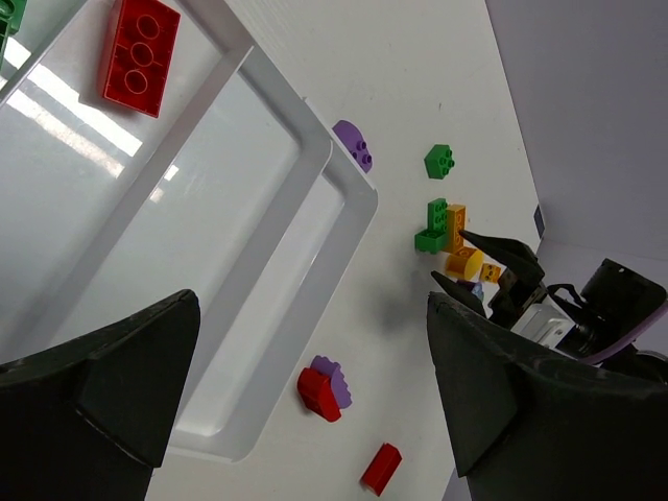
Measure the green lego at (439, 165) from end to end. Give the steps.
Real size ≈ 4.1 cm
Edge pixels: (435, 146), (443, 177)
Apparent size = √((443 - 435)² + (177 - 146)²) = 32 px
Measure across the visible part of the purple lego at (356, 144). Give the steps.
Real size ≈ 5.3 cm
Edge pixels: (339, 121), (372, 165)
Apparent size = √((372 - 339)² + (165 - 121)²) = 55 px
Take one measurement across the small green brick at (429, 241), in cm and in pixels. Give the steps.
Real size ≈ 4.1 cm
Edge pixels: (414, 239), (445, 244)
Apparent size = √((445 - 414)² + (244 - 239)²) = 31 px
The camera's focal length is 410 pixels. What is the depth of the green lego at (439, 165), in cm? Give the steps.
Distance = focal length · real size / apparent size = 410 · 4.1 / 32 = 52.5 cm
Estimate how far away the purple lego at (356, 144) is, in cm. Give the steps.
Distance = focal length · real size / apparent size = 410 · 5.3 / 55 = 39.5 cm
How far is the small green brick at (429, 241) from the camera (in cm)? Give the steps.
Distance = focal length · real size / apparent size = 410 · 4.1 / 31 = 54.2 cm
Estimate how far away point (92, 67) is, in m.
0.235
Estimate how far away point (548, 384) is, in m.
0.067
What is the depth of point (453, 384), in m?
0.117
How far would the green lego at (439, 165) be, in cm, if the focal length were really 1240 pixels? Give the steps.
Distance = focal length · real size / apparent size = 1240 · 4.1 / 32 = 158.9 cm
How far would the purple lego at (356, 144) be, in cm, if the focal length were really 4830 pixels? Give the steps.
Distance = focal length · real size / apparent size = 4830 · 5.3 / 55 = 465.4 cm
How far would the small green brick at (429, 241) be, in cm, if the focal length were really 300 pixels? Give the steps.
Distance = focal length · real size / apparent size = 300 · 4.1 / 31 = 39.7 cm
